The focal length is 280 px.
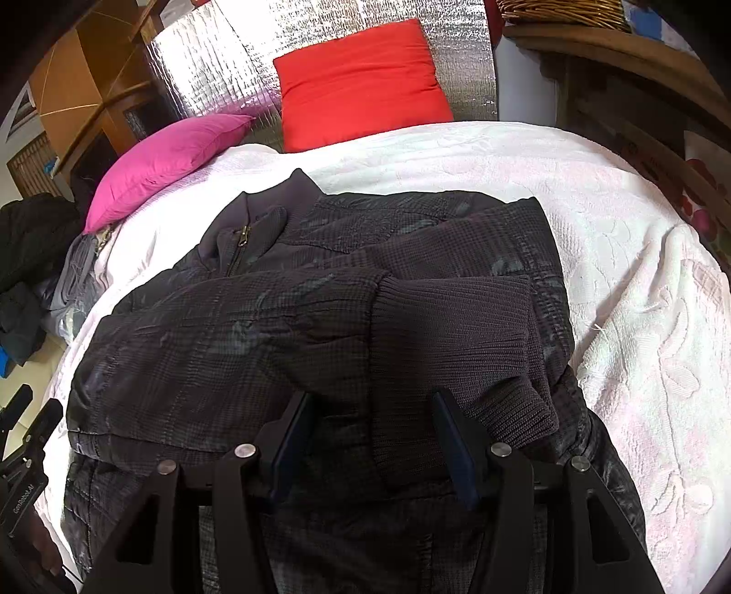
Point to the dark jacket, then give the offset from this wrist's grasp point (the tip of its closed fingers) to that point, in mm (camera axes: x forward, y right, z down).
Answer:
(283,329), offset (14, -47, -32)

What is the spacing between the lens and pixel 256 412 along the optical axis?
124 millimetres

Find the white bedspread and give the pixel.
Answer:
[640, 283]

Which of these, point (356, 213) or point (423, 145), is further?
point (423, 145)

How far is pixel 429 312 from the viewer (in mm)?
123

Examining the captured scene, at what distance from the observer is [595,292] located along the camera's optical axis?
16.2 cm

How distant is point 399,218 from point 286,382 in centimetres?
15.4

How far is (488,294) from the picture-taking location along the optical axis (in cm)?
12.0

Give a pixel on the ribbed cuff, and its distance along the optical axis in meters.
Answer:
(457, 338), 0.115 meters

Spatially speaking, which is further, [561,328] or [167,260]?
[167,260]

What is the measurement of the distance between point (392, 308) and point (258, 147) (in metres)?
0.580

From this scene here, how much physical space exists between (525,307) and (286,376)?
11.7cm

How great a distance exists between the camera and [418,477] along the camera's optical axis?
0.099 meters

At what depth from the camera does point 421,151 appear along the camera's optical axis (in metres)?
0.352

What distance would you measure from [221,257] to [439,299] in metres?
0.243

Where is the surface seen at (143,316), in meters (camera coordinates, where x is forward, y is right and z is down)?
(0.198, -0.211, -0.003)

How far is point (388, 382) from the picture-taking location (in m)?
0.116

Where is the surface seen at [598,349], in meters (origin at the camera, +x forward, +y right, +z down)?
(0.132, 0.143, 0.018)

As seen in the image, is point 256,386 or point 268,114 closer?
point 256,386

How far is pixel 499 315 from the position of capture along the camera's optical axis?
11.4 cm
